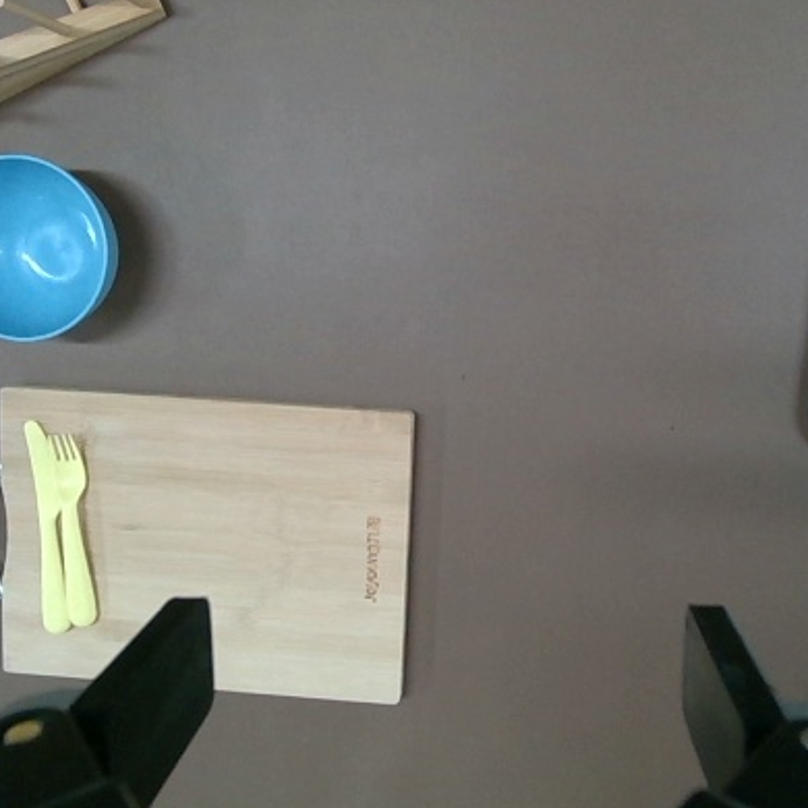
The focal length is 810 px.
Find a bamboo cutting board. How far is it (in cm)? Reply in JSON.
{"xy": [260, 508], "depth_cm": 63.1}
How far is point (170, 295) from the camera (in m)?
0.630
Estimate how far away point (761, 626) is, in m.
0.638
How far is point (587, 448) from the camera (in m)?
0.630
